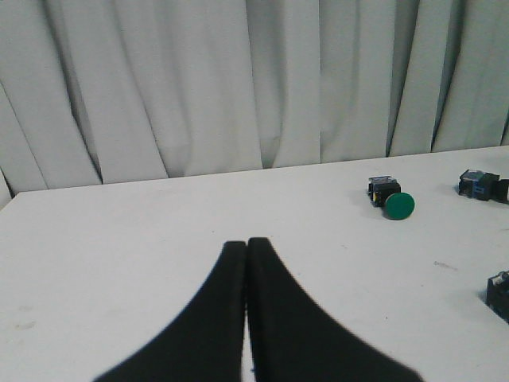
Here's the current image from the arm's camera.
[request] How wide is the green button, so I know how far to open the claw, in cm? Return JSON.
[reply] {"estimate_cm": 3.6}
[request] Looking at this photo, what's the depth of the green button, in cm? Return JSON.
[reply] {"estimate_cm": 51.4}
